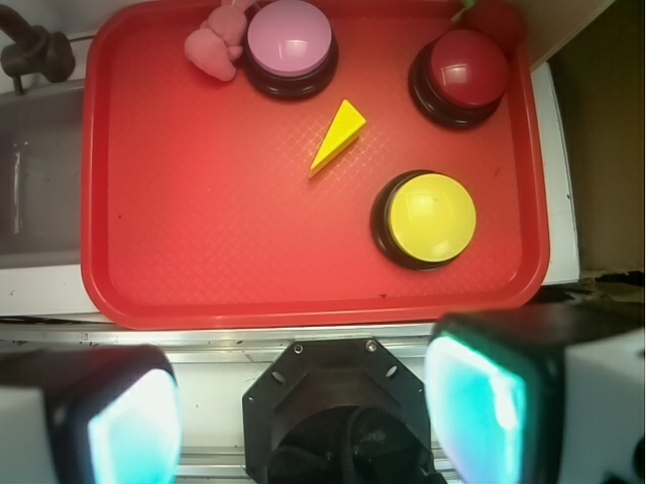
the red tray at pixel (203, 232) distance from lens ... 294 mm
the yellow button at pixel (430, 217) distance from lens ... 263 mm
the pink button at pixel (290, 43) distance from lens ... 272 mm
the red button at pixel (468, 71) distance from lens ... 272 mm
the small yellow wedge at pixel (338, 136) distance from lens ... 269 mm
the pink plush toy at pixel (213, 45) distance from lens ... 274 mm
